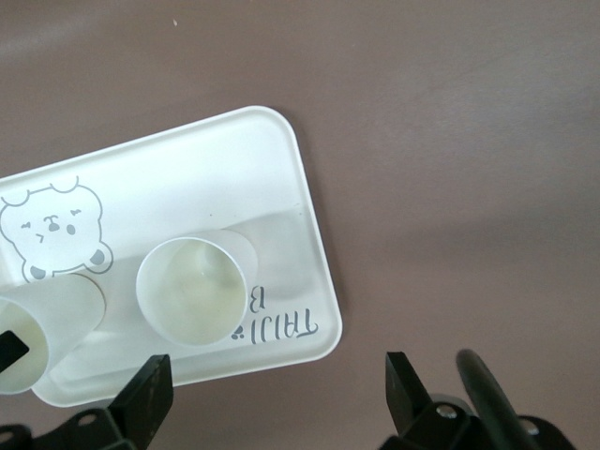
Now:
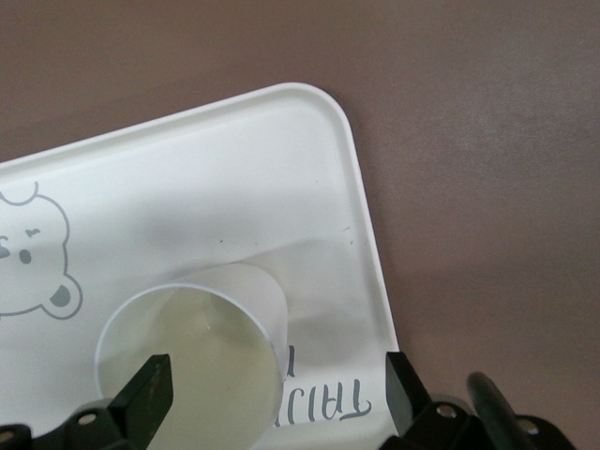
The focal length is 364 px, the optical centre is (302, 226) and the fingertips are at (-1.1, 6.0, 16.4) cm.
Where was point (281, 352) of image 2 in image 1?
[255, 292]
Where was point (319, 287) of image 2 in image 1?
[279, 245]
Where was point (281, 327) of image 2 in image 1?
[254, 274]
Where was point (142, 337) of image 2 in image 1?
[160, 283]
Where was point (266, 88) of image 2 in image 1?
[236, 110]
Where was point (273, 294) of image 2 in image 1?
[248, 251]
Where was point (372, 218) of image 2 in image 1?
[312, 198]
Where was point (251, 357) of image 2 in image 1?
[234, 294]
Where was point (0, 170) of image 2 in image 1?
[51, 168]
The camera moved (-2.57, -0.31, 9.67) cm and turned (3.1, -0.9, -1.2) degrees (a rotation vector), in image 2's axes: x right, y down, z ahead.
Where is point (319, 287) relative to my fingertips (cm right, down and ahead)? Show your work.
Match in image 1: (279, 245)
Lens distortion: small
Corrected for the turn = (279, 245) rotated by (-3.1, 0.9, 1.2) degrees = (284, 264)
Shift in x = 284 − 319 = -35 px
Pixels from centre = 284 − 302 = -18 px
Depth = (focal length × move right − pixels from centre × move ahead) / shift = (364 × (-2.57) − (-18) × 9.67) / (-35) = (-935.48 − (-174.06)) / (-35) = -761.42 / (-35) = 21.8 cm
Right of the camera = (x − centre x) × depth / focal length = (319 − 302) × 21.8 / 364 = 1.0 cm
Down from the camera = (y − centre y) × depth / focal length = (287 − 226) × 21.8 / 364 = 3.7 cm
From the fingertips = (right, down, depth) − fingertips = (1.0, 3.7, 21.8) − (-1.1, 6.0, 16.4) = (2.1, -2.3, 5.4) cm
Would the fingertips close on that exact spot? no
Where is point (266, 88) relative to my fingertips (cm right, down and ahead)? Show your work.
Match in image 1: (236, 110)
Lens distortion: small
Corrected for the turn = (236, 110) rotated by (-3.1, 0.9, 1.2) degrees = (245, 130)
Shift in y = 130 − 88 = 42 px
Pixels from centre = 130 − 226 = -96 px
Depth = (focal length × move down − pixels from centre × move ahead) / shift = (364 × (-0.31) − (-96) × 9.67) / 42 = (-112.84 − (-928.32)) / 42 = 815.48 / 42 = 19.4 cm
Right of the camera = (x − centre x) × depth / focal length = (266 − 302) × 19.4 / 364 = -1.9 cm
Down from the camera = (y − centre y) × depth / focal length = (88 − 226) × 19.4 / 364 = -7.4 cm
From the fingertips = (right, down, depth) − fingertips = (-1.9, -7.4, 19.4) − (-1.1, 6.0, 16.4) = (-0.8, -13.4, 3.0) cm
Would the fingertips close on that exact spot? no
